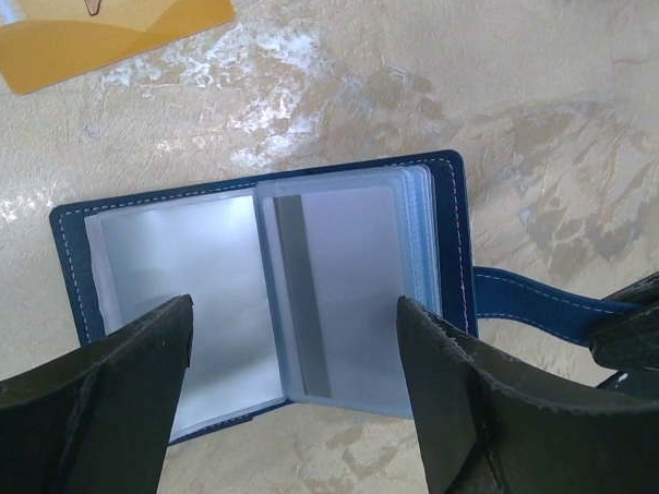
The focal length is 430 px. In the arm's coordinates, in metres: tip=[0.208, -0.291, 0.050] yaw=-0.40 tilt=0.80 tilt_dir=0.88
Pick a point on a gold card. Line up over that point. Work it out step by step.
Gold card: at (51, 25)
Going straight down, the gripper lands at: (276, 290)
Error right in the image: about -0.079 m
Error up in the image: about 0.098 m
Image right, in the arm's axes = (cos(yaw), sin(yaw)) = (cos(-0.40), sin(-0.40)) = (0.921, -0.389)
Image up, in the arm's axes = (-sin(yaw), cos(yaw)) = (0.389, 0.921)
Move = error right * image right + error up * image up = -0.079 * (0.921, -0.389) + 0.098 * (0.389, 0.921) = (-0.035, 0.121) m
Goal = tip + move = (0.208, -0.291) + (-0.035, 0.121) = (0.173, -0.170) m
Length of the move = sqrt((-0.035)^2 + 0.121^2) = 0.126 m
Lined up to begin with (within 0.02 m)? 0.126 >= 0.02, so no
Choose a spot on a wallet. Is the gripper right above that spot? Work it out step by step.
Wallet: at (296, 262)
Going straight down, the gripper lands at: (276, 290)
Error right in the image: about 0.007 m
Error up in the image: about 0.012 m
Image right, in the arm's axes = (cos(yaw), sin(yaw)) = (cos(-0.40), sin(-0.40)) = (0.921, -0.389)
Image up, in the arm's axes = (-sin(yaw), cos(yaw)) = (0.389, 0.921)
Move = error right * image right + error up * image up = 0.007 * (0.921, -0.389) + 0.012 * (0.389, 0.921) = (0.011, 0.008) m
Goal = tip + move = (0.208, -0.291) + (0.011, 0.008) = (0.219, -0.283) m
Length of the move = sqrt(0.011^2 + 0.008^2) = 0.014 m
Lined up (within 0.02 m)? 0.014 < 0.02, so yes
